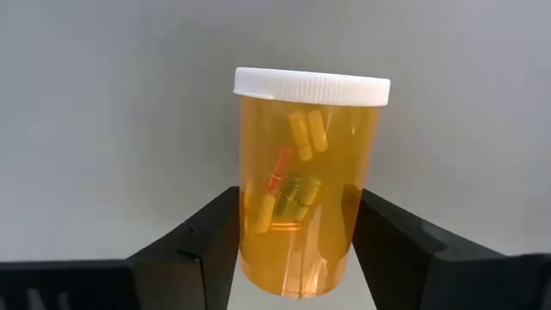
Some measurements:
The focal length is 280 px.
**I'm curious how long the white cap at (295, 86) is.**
~4.3 cm

